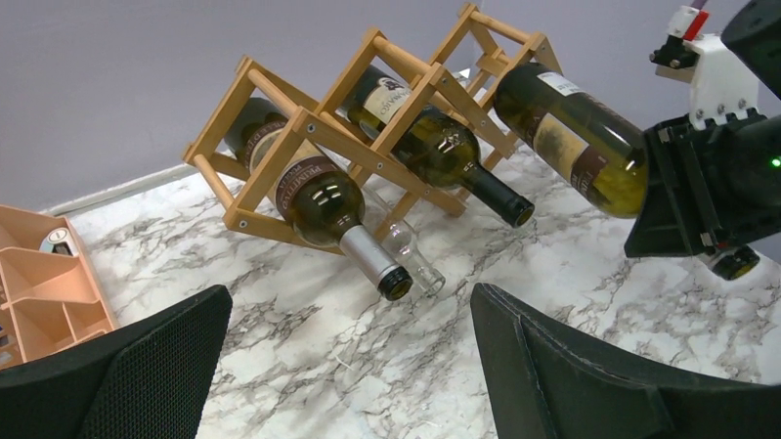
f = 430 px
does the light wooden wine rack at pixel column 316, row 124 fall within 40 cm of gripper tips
yes
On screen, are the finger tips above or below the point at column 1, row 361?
above
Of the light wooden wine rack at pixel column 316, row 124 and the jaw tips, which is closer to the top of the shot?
the light wooden wine rack at pixel column 316, row 124
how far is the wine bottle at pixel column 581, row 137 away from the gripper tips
about 33.6 cm
